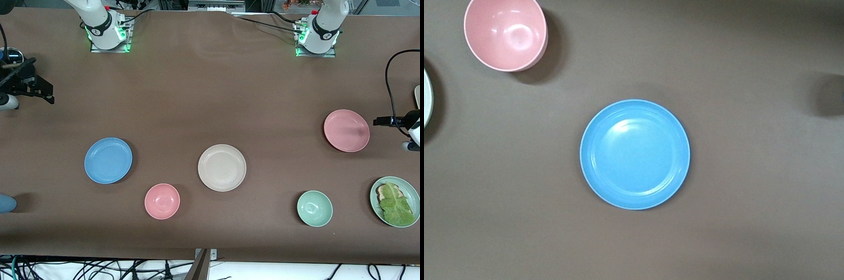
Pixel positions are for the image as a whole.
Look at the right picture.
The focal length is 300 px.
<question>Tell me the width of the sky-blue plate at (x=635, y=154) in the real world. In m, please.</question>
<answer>about 0.20 m</answer>
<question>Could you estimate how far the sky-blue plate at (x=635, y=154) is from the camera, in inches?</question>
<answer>about 22 in</answer>
